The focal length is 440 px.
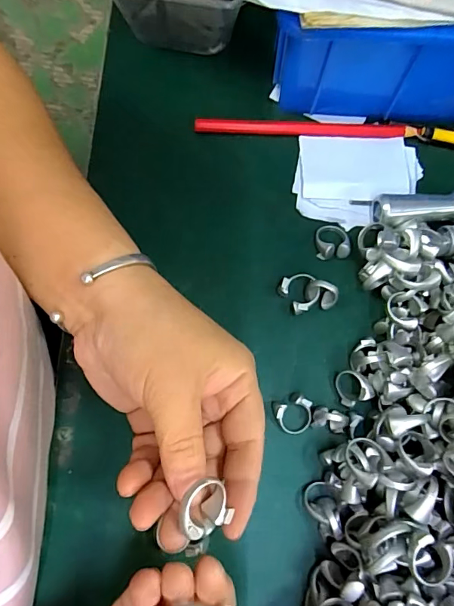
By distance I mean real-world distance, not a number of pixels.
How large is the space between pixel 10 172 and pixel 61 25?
1.410 metres

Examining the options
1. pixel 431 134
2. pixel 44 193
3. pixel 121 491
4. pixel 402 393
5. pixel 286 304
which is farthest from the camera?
pixel 431 134

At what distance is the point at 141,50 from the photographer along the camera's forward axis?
355 mm

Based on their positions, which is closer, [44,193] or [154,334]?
[154,334]

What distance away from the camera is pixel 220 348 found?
0.207 metres

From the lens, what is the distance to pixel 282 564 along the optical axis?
25.6 centimetres

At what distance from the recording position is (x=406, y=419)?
239mm

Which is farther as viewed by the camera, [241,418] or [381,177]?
[381,177]

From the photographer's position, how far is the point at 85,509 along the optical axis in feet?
0.843

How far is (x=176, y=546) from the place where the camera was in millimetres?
187

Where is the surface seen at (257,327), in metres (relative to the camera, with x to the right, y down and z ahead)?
(0.020, 0.017, 0.295)

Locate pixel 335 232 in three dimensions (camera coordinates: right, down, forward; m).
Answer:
(0.076, -0.049, 0.311)

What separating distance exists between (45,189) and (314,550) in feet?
0.821

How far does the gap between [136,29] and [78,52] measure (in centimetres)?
113.6

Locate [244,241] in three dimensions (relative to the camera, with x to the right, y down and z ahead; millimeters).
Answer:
(13, -43, 315)

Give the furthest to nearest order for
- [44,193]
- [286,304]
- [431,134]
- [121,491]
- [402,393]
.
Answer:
1. [431,134]
2. [286,304]
3. [402,393]
4. [44,193]
5. [121,491]

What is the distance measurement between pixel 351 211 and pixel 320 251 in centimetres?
4.1

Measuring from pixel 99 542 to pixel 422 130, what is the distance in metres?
0.352

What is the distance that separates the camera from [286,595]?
0.824 feet

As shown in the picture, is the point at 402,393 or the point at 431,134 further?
the point at 431,134

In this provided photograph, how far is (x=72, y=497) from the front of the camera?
0.853ft

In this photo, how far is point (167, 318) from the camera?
199 millimetres

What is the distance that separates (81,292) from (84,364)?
35 millimetres
